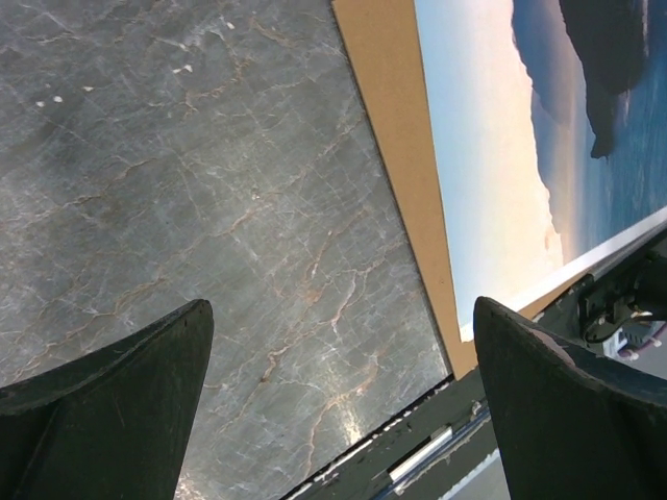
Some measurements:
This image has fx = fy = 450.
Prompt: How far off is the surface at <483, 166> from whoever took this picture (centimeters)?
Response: 33.6

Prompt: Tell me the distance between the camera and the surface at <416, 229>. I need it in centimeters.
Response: 32.1

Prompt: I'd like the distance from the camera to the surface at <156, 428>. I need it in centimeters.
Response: 10.5

